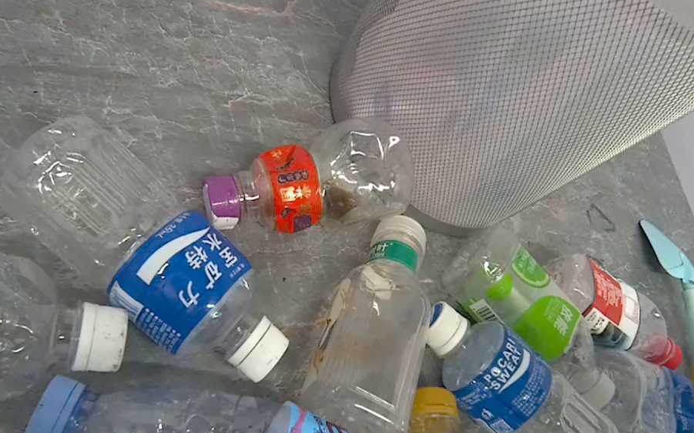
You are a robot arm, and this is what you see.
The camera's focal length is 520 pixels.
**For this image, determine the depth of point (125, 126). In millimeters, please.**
Maybe 355 mm.

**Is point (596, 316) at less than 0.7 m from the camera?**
yes

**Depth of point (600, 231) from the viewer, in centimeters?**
Looks like 60 cm.

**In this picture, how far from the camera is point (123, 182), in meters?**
About 0.27 m from the camera.

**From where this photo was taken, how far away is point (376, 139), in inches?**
Its depth is about 15 in.

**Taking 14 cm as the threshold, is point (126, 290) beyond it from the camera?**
yes

